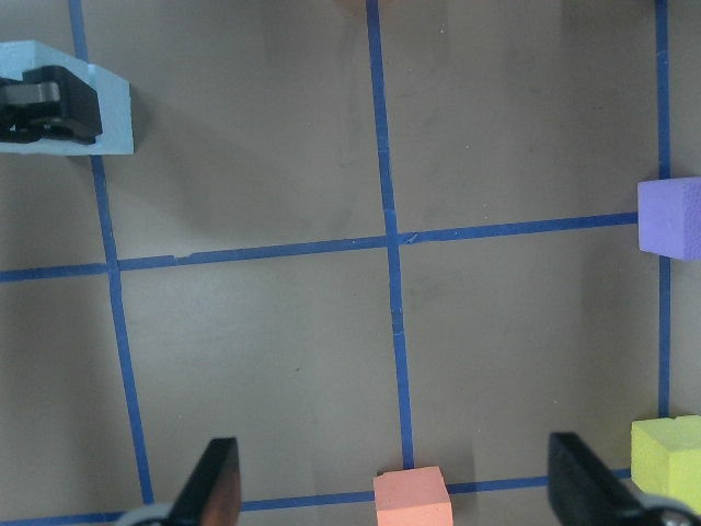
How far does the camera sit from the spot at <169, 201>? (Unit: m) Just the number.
0.439

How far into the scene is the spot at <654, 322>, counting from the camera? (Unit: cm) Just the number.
45.6

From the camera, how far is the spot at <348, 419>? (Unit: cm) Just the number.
46.8

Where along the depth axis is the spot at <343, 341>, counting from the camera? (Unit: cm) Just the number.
45.7

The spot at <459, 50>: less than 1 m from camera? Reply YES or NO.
YES.

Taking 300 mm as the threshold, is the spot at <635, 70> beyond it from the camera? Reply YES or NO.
YES.

